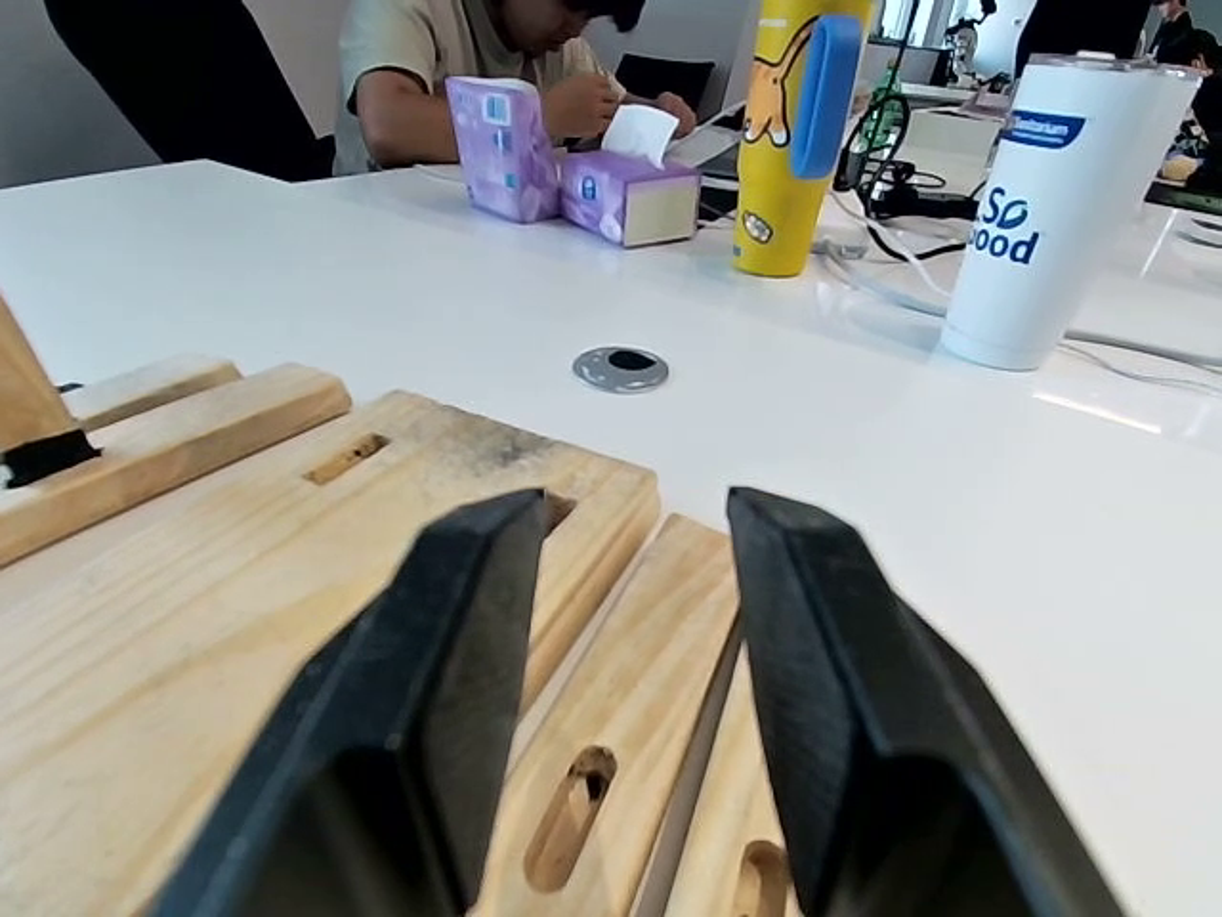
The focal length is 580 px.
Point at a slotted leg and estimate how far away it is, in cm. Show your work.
Position in the image: (611, 747)
Edge pixels: (551, 707), (683, 753)
Apparent span = sqrt((683 - 551)^2 + (753 - 707)^2) = 140 px
Physical span: about 3.5 cm
Depth = focal length * physical span / apparent span = 580 * 3.5 / 140 = 14.5 cm
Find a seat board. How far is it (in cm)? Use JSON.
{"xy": [289, 556], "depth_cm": 18.0}
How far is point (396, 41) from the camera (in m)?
0.805
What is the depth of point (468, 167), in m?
0.618
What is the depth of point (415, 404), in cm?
25.5
